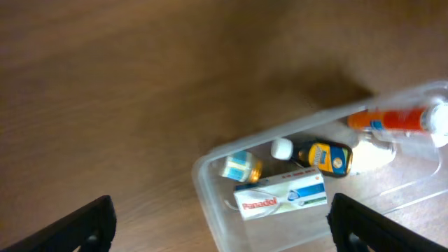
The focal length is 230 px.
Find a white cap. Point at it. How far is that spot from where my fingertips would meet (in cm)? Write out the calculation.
Where the fingertips would meet: at (222, 207), depth ~ 9.5 cm
White cap: at (282, 144), depth ~ 32.4 cm
Ahead = object depth - fingertip depth = 32.4 - 9.5 = 22.9 cm
Right of the fingertips ~ 8.3 cm
Down from the fingertips ~ -0.8 cm
Straight-line distance = sqrt(ahead**2 + right**2 + down**2) = sqrt(22.9**2 + 8.3**2 + (-0.8)**2) = 24.4 cm
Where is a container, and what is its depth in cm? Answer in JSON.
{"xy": [397, 178], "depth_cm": 37.4}
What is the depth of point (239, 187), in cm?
32.7
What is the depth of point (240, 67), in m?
0.345
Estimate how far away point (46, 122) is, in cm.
33.1
